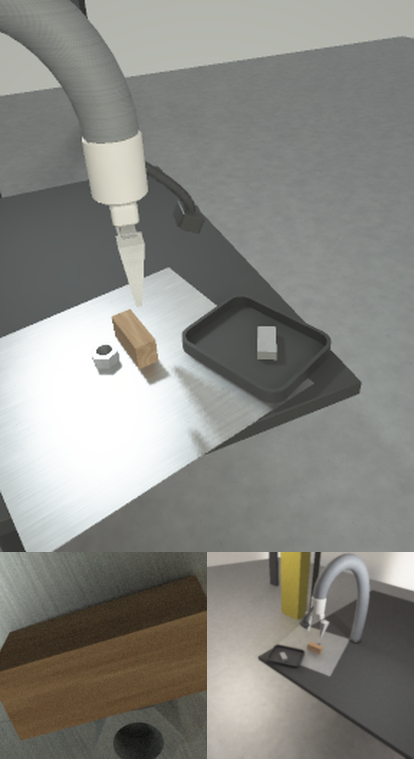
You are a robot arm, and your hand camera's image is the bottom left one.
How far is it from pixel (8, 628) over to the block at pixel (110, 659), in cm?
About 7 centimetres.
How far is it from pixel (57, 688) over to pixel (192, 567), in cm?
About 8 centimetres.
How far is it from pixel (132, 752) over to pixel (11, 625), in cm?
About 9 centimetres.
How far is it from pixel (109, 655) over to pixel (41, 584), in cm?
About 5 centimetres.
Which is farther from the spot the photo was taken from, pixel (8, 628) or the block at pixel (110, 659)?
Pixel (8, 628).
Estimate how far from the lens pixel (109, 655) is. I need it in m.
About 0.18 metres.
